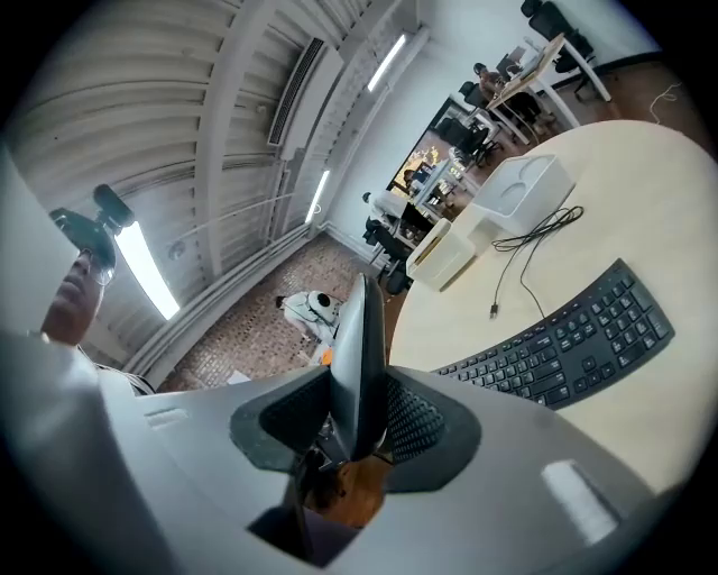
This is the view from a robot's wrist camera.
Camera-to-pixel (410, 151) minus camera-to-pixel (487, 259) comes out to ten feet.
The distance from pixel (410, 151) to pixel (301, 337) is fifteen feet.
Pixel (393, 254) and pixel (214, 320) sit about nine feet from each other.
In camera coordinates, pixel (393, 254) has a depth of seven feet.
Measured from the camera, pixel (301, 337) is nine feet away.
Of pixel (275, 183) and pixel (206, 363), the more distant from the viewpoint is pixel (275, 183).
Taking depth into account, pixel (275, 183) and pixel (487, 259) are nine feet apart.
